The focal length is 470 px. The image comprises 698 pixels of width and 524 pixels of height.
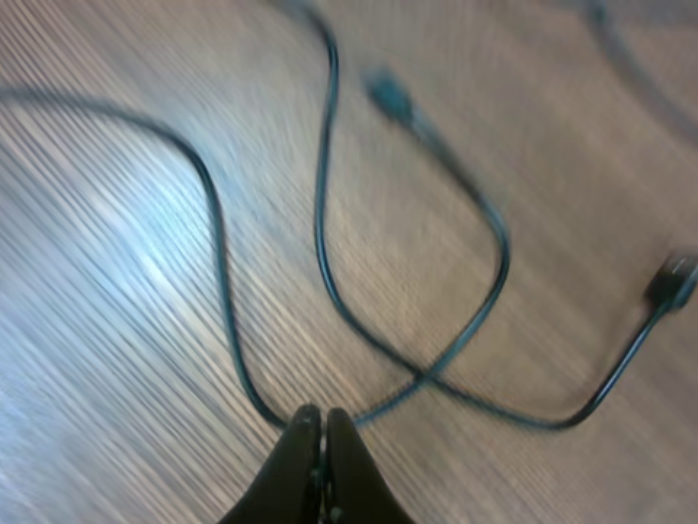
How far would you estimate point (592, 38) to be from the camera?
221 mm

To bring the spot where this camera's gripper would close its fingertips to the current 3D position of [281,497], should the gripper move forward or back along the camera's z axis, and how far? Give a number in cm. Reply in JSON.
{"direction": "back", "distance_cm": 3.6}

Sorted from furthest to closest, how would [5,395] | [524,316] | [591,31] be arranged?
[591,31], [524,316], [5,395]

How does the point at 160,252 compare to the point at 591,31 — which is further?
the point at 591,31

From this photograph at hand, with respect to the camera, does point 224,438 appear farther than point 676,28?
No

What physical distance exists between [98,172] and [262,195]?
6.1 cm

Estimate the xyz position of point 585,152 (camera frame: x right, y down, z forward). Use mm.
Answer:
(103, -48, 211)

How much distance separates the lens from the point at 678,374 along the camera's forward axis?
0.203 m

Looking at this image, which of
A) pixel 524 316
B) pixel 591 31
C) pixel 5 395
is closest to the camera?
pixel 5 395

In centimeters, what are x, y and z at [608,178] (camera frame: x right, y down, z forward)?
(11.4, -3.7, 21.1)

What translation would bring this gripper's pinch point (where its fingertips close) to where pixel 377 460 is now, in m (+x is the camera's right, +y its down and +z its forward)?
(0.016, 0.039, 0.079)

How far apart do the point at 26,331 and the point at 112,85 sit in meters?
0.095

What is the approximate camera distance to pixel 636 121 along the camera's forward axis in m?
0.218

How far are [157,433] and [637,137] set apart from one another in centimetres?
23.5

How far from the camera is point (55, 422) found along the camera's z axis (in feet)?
0.507

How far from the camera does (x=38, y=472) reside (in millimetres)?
151

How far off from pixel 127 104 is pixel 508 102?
0.514ft

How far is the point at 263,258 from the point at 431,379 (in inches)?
3.09

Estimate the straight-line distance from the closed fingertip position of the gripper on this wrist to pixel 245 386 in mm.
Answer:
77

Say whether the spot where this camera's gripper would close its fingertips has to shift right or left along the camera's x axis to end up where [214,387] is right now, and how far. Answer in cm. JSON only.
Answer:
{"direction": "left", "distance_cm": 4.3}

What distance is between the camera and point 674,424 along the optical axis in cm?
19.9

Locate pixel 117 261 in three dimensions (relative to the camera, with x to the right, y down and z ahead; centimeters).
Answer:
(-8.4, 0.0, 16.6)

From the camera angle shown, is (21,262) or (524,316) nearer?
(21,262)

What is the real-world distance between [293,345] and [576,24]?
0.637 feet

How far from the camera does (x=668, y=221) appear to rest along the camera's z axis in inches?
8.41

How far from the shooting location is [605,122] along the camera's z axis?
0.215 meters

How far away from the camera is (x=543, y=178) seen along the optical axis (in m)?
0.205
